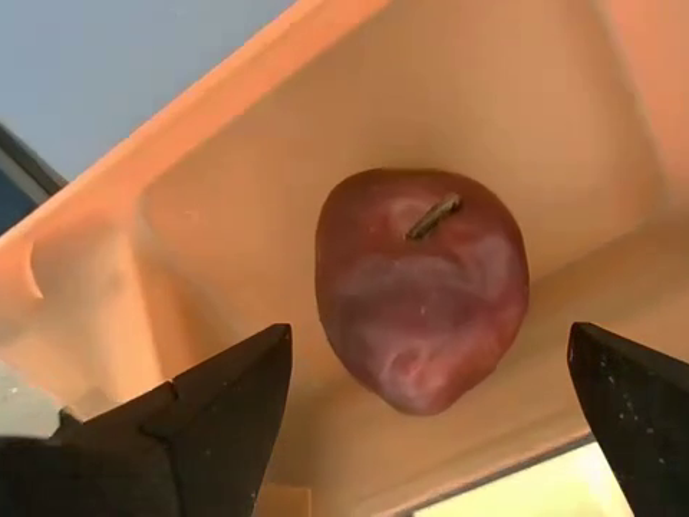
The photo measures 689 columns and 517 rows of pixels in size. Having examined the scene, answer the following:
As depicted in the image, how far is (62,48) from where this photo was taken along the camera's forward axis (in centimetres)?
15.5

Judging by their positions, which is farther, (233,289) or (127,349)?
(233,289)

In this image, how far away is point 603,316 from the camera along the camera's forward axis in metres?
0.143

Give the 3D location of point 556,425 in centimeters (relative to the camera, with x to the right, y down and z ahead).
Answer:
(6.2, 4.9, 13.1)

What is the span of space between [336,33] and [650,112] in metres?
0.103

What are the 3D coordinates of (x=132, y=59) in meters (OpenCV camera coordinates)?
(-0.067, -0.064, 0.155)

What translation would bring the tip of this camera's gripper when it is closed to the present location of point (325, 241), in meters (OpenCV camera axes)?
(-0.026, -0.024, 0.044)

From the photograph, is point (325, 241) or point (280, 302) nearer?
point (325, 241)

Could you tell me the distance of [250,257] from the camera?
183 mm

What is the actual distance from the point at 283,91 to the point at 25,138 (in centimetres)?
9.4

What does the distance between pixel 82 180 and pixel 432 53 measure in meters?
0.104

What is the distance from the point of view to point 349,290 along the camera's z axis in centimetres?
14.2

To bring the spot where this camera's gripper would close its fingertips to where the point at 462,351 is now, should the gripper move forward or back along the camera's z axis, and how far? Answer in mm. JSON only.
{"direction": "forward", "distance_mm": 33}

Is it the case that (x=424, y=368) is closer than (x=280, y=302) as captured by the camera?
Yes

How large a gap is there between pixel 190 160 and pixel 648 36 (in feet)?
0.492

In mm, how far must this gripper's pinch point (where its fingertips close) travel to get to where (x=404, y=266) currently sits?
34

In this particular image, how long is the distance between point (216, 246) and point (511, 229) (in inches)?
4.29

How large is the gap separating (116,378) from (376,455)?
8.8cm

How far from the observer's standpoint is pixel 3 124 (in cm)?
16.9

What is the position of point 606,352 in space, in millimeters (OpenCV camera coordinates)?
(51, 18, 85)

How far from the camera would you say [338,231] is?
5.81 inches

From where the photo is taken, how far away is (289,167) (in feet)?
0.542

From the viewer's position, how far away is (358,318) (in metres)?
0.143

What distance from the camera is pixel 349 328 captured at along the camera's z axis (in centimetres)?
14.5

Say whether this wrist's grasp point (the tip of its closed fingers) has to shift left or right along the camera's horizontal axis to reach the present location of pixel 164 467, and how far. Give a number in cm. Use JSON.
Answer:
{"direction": "left", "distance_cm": 4.2}
